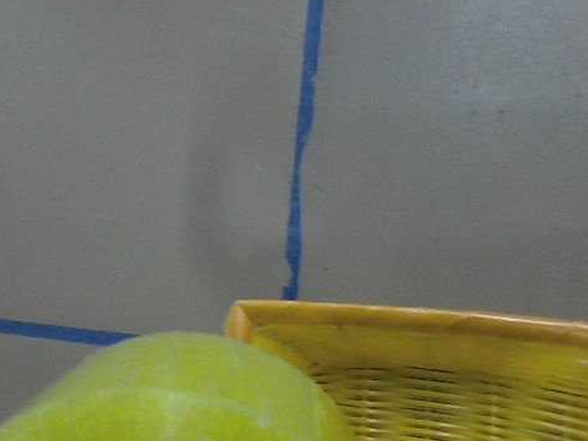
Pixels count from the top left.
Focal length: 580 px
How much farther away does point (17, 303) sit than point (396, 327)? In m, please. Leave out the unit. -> 0.131
